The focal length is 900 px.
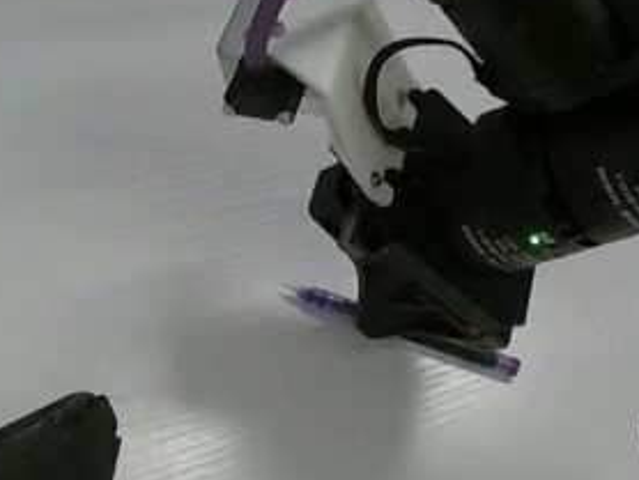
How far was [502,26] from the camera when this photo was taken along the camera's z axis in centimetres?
24.9

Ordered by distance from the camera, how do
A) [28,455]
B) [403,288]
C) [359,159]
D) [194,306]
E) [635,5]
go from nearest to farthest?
[28,455], [635,5], [359,159], [403,288], [194,306]

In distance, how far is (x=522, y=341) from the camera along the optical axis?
450 mm

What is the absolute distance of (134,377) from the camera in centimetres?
39.8

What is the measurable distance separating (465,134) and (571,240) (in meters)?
0.055

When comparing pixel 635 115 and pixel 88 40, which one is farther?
pixel 88 40

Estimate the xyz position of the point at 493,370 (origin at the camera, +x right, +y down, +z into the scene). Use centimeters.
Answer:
(8.6, 6.5, 43.6)

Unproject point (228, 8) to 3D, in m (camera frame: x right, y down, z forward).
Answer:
(-0.049, -0.127, 0.516)

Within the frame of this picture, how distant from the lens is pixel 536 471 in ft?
1.363

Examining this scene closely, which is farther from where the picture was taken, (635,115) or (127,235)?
(127,235)

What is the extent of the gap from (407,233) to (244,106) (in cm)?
7.0

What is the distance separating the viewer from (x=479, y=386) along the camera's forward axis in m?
0.431

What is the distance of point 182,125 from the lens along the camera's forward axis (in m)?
0.470

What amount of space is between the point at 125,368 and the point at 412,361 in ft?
0.436

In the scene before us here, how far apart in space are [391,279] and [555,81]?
14.3 centimetres

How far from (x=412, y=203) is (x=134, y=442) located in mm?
161

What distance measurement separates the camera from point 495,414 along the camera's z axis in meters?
0.426

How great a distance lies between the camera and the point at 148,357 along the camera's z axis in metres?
0.404

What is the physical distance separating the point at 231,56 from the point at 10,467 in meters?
0.209

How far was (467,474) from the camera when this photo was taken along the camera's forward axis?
16.06 inches

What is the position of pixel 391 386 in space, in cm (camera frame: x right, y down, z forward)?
(3.5, 7.0, 42.1)

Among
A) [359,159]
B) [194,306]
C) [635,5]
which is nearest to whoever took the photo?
[635,5]
